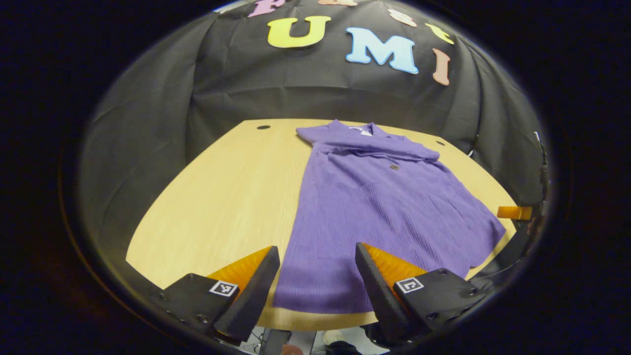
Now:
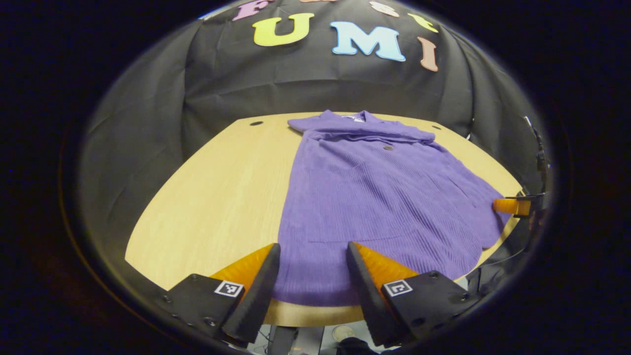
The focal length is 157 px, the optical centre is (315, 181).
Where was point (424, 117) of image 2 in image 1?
[429, 131]
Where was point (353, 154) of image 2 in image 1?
[361, 172]
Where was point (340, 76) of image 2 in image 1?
[351, 85]
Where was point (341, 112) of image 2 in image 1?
[349, 122]
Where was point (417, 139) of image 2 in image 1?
[422, 157]
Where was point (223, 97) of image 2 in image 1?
[231, 96]
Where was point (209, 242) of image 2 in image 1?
[219, 254]
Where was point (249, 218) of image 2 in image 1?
[259, 232]
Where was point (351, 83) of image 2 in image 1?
[361, 93]
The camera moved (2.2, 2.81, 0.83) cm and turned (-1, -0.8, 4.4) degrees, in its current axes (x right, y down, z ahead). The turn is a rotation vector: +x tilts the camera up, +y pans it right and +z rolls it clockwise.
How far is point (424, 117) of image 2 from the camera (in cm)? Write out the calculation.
Same point in image 1: (429, 131)
Lens distortion: too large to triangulate
Estimated depth ≈ 75.0 cm
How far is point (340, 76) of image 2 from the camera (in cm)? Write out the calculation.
Same point in image 1: (351, 85)
Lens distortion: too large to triangulate
Estimated depth ≈ 62.0 cm
